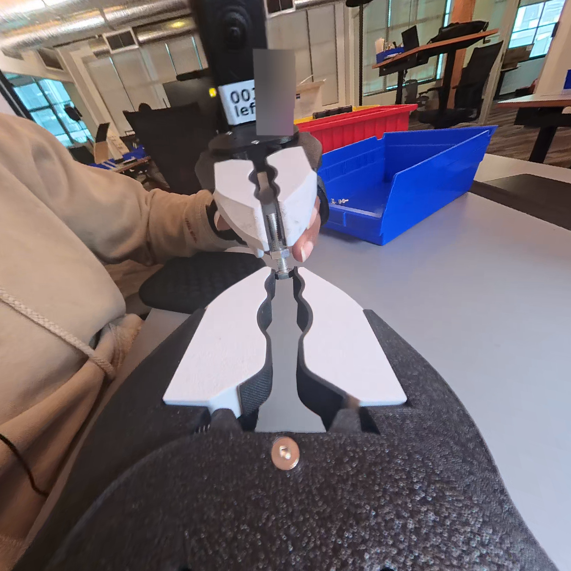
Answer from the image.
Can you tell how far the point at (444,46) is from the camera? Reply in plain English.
Measured from the camera, the point at (444,46) is 225.0 centimeters away.
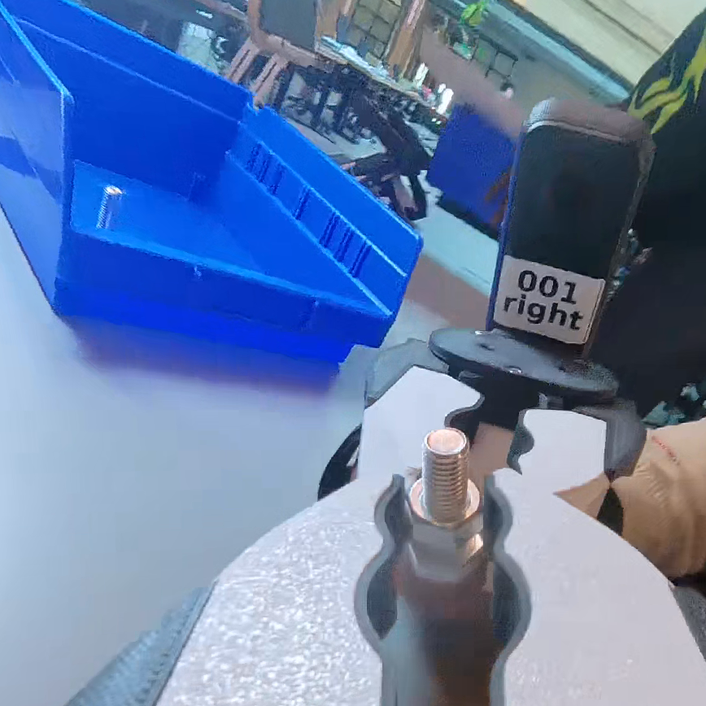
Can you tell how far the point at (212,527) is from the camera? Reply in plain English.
Measured from the camera, the point at (212,527) is 27.5 centimeters away.
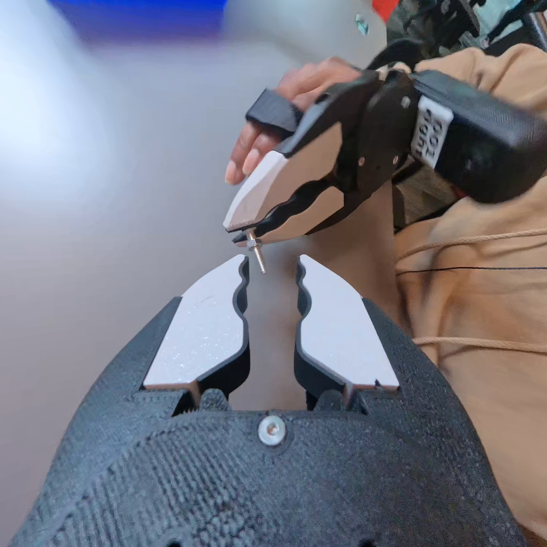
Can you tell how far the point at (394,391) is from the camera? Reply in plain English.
Measured from the camera, the point at (394,391) is 6.2 centimeters away.
